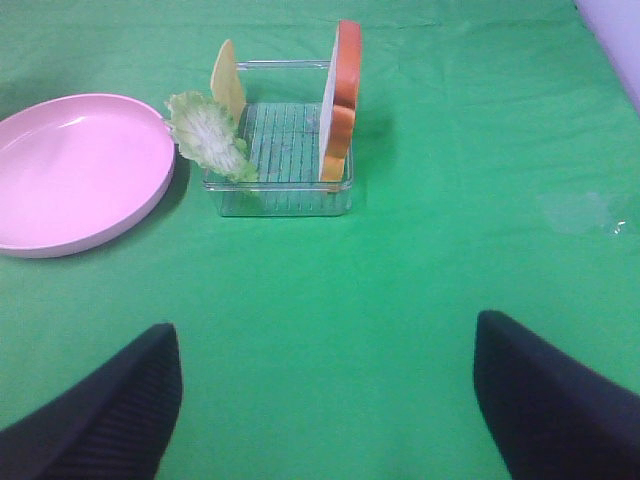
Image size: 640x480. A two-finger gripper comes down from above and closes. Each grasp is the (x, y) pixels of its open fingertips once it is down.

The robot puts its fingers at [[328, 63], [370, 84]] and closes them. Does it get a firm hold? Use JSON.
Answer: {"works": false, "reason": "off_balance"}

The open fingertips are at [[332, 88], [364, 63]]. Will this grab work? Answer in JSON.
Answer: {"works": false, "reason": "too_narrow"}

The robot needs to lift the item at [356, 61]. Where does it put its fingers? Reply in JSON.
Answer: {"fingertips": [[323, 84], [374, 83]]}

